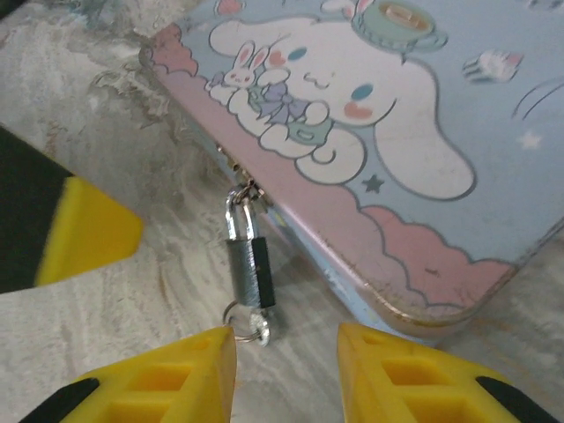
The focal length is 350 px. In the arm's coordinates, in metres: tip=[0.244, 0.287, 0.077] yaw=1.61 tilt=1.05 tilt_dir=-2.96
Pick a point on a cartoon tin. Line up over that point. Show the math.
Cartoon tin: at (380, 122)
Where the gripper would land: (320, 372)
Error right in the image: about 0.033 m
Error up in the image: about 0.058 m
Image right, in the arm's axes = (cos(yaw), sin(yaw)) = (cos(1.61), sin(1.61)) = (-0.039, 0.999)
Image up, in the arm's axes = (-sin(yaw), cos(yaw)) = (-0.999, -0.039)
Move = error right * image right + error up * image up = 0.033 * (-0.039, 0.999) + 0.058 * (-0.999, -0.039) = (-0.059, 0.031) m
Goal = tip + move = (0.244, 0.287) + (-0.059, 0.031) = (0.185, 0.318) m
Length of the move = sqrt((-0.059)^2 + 0.031^2) = 0.067 m
Already lined up (within 0.02 m)? 0.067 >= 0.02, so no
